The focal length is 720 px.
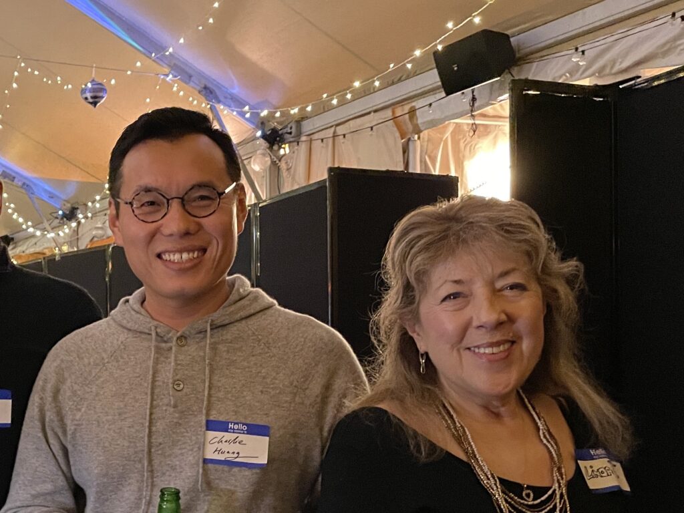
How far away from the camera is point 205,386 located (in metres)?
1.27

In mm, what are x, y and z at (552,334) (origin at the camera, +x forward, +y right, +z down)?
(1407, 412, 154)

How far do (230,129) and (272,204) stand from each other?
254cm

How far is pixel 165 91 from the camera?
4.97 meters

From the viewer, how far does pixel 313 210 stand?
7.98ft

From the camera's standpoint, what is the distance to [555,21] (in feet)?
10.3

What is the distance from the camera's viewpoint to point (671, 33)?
8.74ft

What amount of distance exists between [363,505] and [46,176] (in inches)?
265

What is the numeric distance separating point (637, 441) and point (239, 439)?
1119mm

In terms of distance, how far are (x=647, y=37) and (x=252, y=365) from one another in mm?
2237

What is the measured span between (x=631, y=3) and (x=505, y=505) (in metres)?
2.34

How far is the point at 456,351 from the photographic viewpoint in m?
1.20

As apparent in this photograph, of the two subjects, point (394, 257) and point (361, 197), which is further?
point (361, 197)

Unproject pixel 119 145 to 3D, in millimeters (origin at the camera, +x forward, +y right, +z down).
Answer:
(1347, -417, -209)

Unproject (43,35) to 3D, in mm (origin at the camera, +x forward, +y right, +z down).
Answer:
(4707, -1960, -1447)

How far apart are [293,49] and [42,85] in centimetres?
237

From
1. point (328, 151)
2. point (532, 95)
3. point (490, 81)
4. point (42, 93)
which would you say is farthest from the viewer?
point (42, 93)

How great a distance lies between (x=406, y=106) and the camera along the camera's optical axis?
400 centimetres

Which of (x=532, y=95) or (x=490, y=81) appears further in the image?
(x=490, y=81)

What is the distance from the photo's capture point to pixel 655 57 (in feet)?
9.04

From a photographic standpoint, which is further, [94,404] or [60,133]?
[60,133]

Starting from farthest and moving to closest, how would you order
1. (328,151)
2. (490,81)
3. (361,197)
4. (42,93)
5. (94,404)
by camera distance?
(42,93) > (328,151) > (490,81) > (361,197) > (94,404)

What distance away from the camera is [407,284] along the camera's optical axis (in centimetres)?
127
